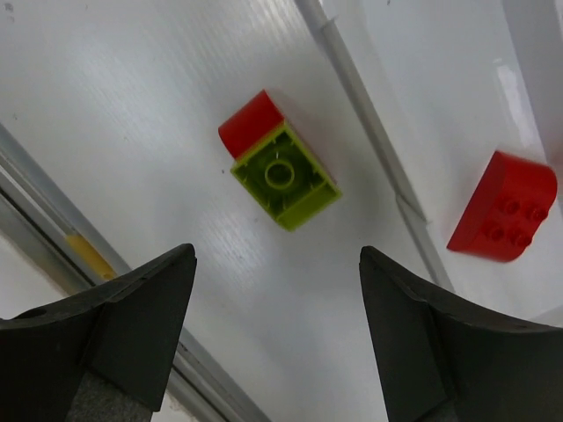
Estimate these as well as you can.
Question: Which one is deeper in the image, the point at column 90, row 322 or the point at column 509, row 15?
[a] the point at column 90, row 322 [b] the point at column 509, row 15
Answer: b

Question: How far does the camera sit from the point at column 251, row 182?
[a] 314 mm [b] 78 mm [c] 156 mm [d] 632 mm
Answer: c

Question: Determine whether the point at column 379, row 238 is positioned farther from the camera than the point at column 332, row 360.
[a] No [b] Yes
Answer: a

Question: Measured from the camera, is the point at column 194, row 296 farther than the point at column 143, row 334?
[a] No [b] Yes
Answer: b

